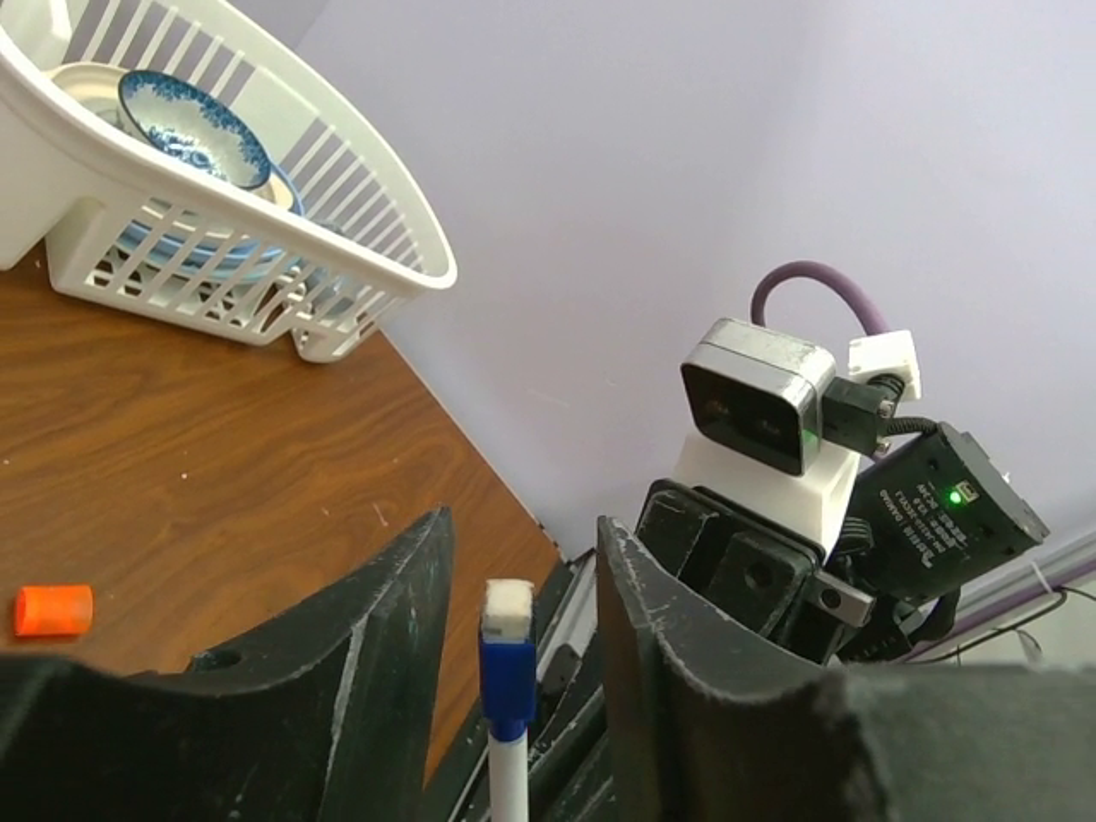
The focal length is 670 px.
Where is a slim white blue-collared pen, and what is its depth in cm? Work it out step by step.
Location: (507, 651)
Endpoints: (482, 700), (535, 700)
Span in the image = 535 - 482 = 53 px
True span ~ 1.1 cm
Depth = focal length * true span / span in the image = 670 * 1.1 / 53 = 13.9 cm
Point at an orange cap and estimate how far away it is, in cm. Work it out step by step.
Location: (47, 608)
Endpoints: (53, 586), (53, 634)
Span in the image = 634 - 586 = 48 px
True span ~ 2.5 cm
Depth = focal length * true span / span in the image = 670 * 2.5 / 48 = 34.9 cm
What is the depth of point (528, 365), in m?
0.847
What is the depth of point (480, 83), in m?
0.778
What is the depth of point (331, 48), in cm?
82.1
